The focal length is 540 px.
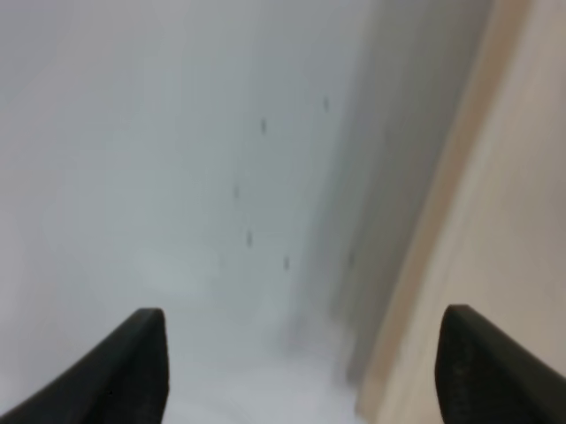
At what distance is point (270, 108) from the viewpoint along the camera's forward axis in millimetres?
269

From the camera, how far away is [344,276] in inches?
11.40

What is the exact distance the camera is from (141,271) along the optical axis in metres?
0.288

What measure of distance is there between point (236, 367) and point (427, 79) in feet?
0.610

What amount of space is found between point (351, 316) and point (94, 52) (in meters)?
0.189

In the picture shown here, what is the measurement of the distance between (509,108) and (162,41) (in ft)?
0.555

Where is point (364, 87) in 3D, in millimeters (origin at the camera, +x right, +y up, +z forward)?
(41, 60, 266)

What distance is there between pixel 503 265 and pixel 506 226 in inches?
0.82

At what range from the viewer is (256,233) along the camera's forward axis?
28.3 centimetres

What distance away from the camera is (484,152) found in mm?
262

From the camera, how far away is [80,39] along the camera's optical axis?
0.258 m

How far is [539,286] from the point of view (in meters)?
0.281

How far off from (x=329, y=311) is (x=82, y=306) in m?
0.134

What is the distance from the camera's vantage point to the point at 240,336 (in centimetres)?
30.0

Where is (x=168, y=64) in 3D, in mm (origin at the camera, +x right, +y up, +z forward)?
(-55, 71, 264)

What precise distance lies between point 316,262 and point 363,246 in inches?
1.04

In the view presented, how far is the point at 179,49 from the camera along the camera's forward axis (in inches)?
10.33

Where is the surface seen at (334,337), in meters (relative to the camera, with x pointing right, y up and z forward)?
(0.029, -0.072, 0.300)
